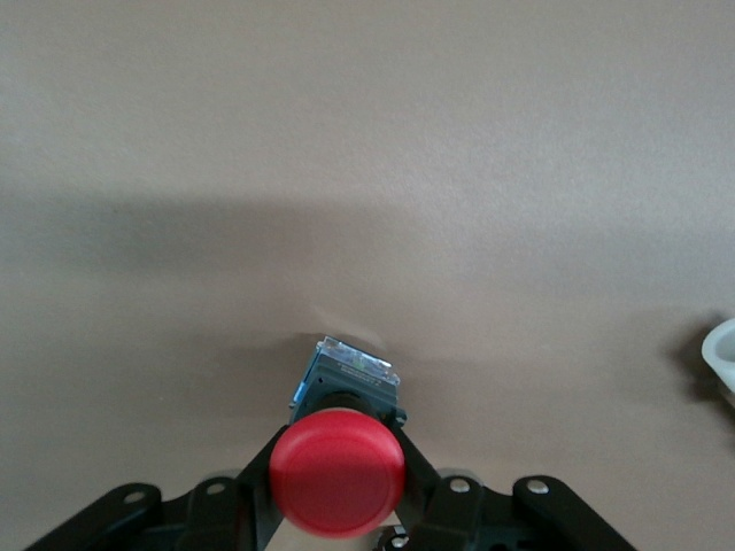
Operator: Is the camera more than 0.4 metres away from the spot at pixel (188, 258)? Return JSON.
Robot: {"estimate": false}
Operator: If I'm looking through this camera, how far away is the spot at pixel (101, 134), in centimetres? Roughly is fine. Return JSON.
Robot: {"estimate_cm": 18}
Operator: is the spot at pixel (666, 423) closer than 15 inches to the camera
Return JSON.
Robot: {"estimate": true}
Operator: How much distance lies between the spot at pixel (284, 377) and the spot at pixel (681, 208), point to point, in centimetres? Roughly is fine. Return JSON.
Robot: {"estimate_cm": 20}
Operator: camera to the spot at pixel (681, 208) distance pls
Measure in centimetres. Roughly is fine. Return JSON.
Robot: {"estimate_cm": 20}
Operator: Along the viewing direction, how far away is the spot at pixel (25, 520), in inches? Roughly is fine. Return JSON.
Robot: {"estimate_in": 8}
